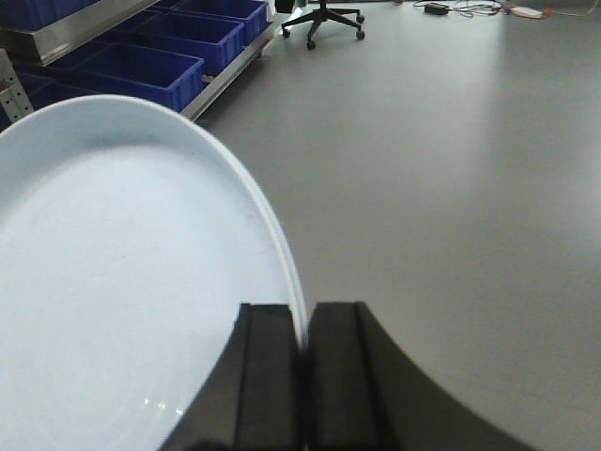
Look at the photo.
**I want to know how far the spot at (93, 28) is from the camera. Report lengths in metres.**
about 1.63 metres

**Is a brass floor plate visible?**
no

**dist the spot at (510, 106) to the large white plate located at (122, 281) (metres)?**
about 2.31 metres

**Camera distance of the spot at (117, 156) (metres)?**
about 0.19 metres

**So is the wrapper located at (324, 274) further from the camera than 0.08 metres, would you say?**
not found

